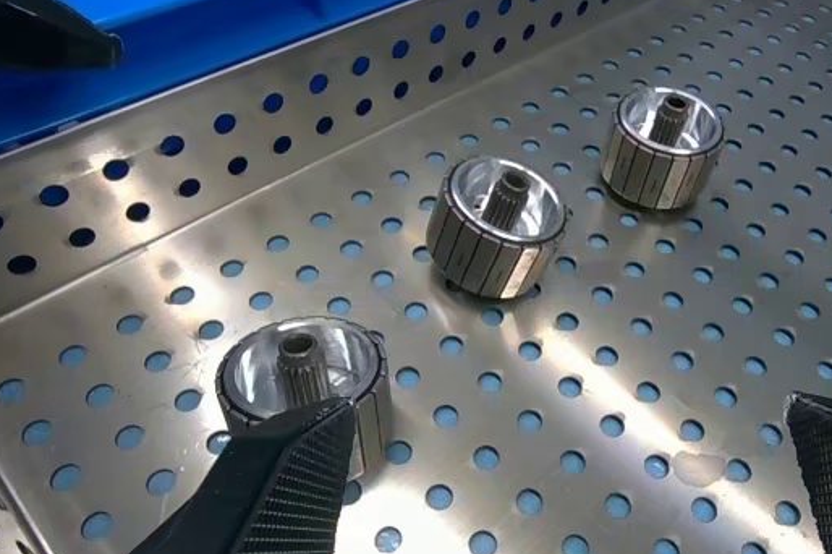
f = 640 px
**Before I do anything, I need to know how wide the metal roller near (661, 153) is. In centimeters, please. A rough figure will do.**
Approx. 4 cm.

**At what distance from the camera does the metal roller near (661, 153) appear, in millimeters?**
Approx. 216 mm.

